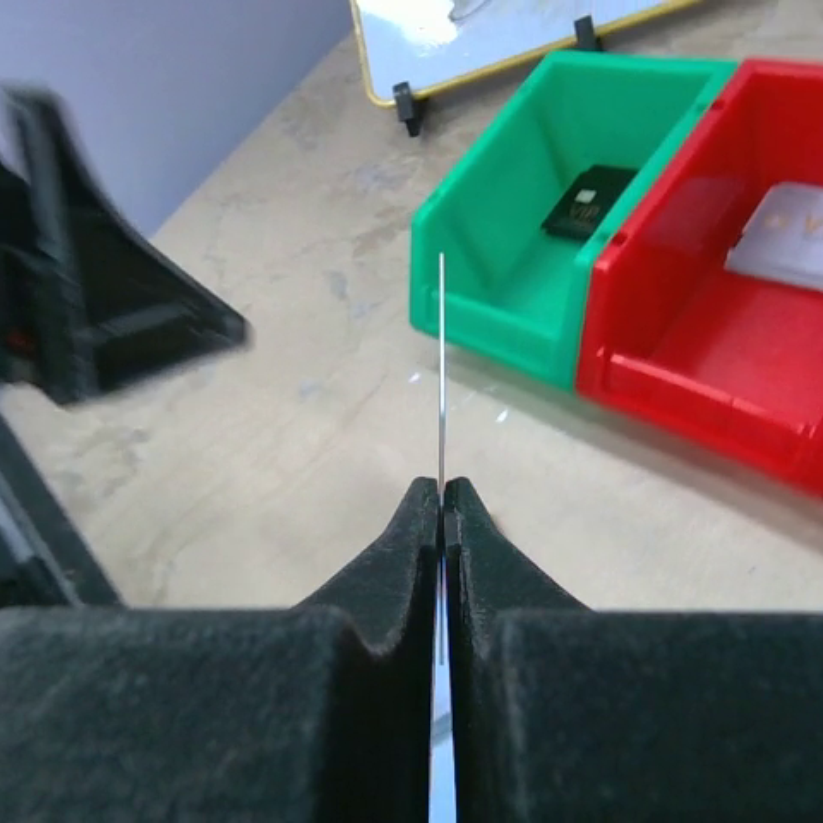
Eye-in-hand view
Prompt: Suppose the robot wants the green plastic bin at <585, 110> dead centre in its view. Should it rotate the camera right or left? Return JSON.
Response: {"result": "right"}

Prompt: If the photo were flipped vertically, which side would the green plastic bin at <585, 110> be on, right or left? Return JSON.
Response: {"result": "right"}

